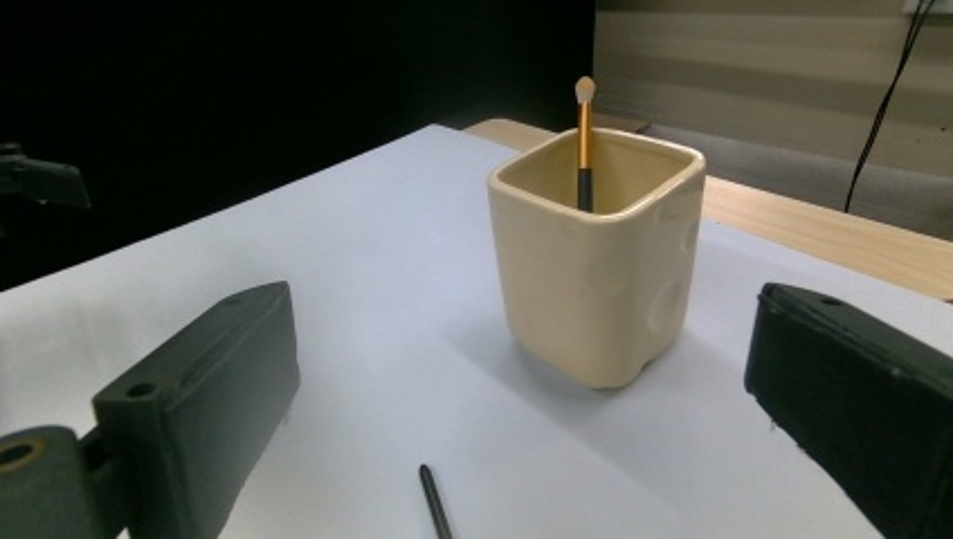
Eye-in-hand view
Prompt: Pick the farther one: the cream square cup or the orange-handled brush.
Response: the orange-handled brush

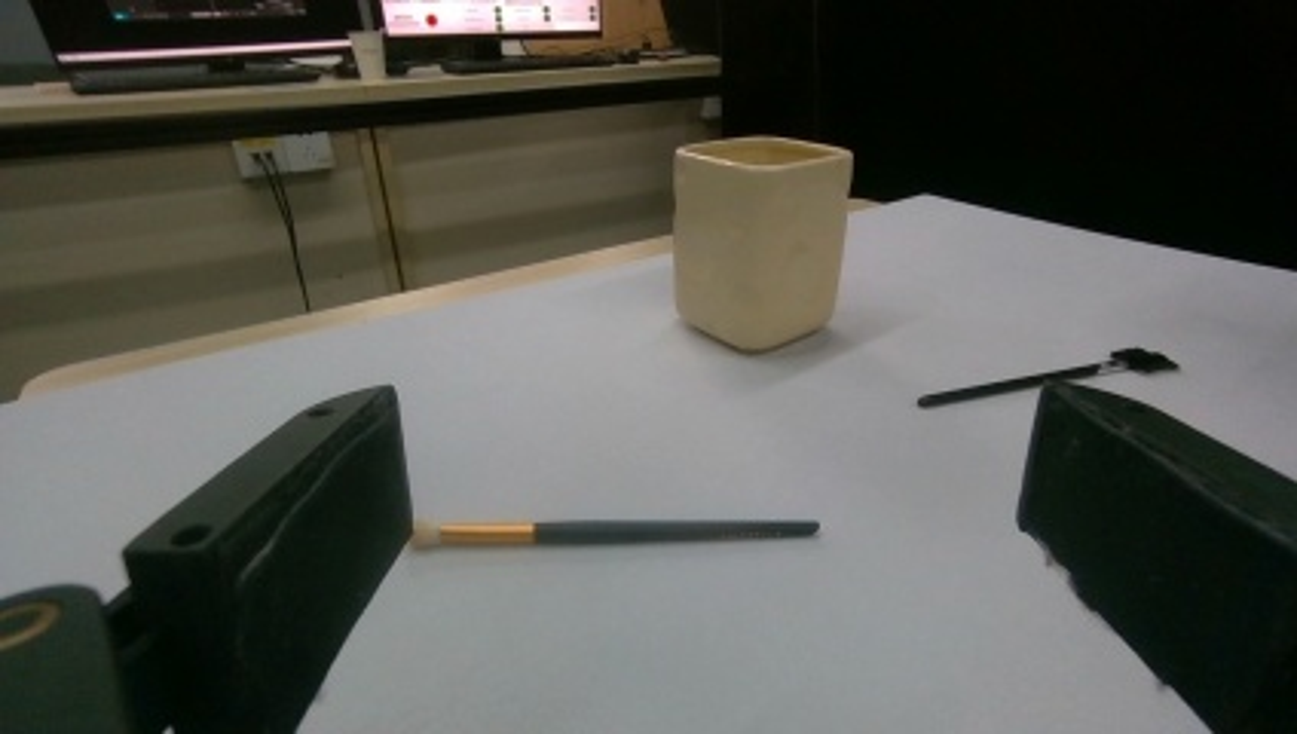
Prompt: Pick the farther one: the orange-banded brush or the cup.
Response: the cup

